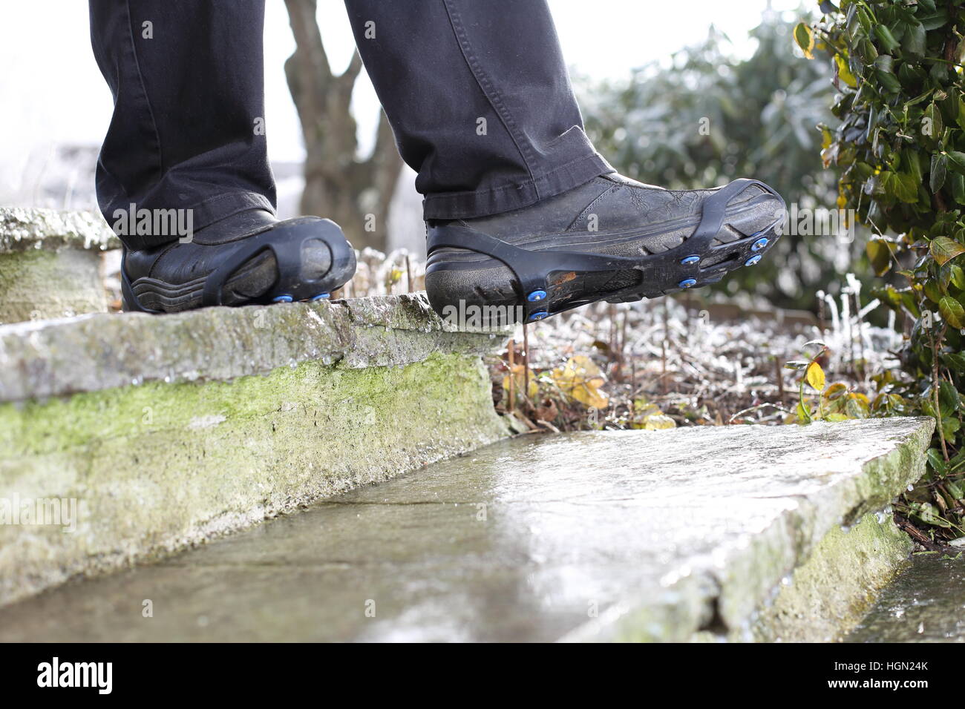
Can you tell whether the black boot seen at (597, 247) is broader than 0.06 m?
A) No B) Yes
B
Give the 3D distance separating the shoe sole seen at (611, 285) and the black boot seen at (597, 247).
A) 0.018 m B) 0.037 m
B
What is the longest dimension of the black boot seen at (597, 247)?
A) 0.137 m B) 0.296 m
B
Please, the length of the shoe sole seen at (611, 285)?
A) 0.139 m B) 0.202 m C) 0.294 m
C
